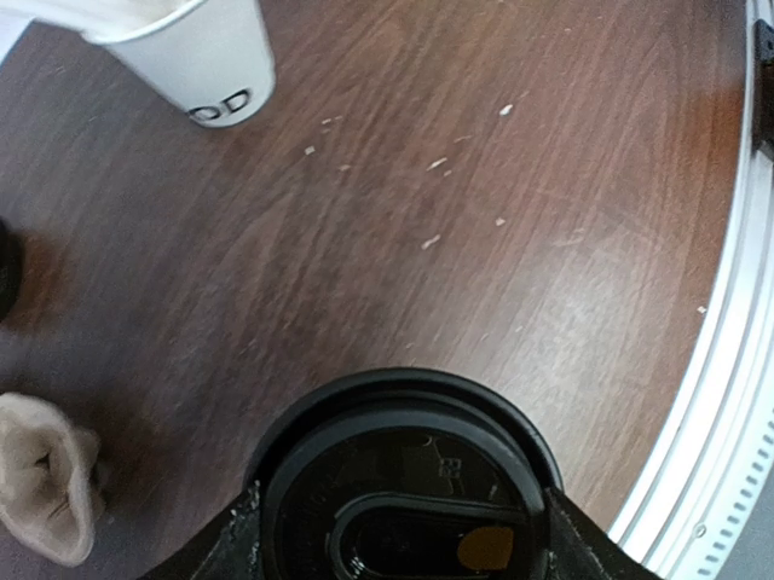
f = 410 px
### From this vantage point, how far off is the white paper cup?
0.162 meters

